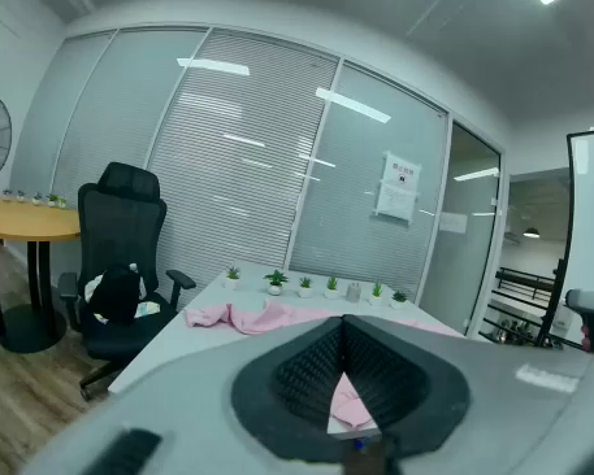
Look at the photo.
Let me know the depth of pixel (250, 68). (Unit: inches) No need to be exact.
45 in.
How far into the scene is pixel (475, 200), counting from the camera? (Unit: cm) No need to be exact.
147 cm.
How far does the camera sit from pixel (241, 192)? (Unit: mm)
1239 mm.
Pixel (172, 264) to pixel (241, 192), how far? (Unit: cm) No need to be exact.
67 cm.
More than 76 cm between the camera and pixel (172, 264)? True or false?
True.
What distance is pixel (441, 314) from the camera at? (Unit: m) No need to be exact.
1.61 m.
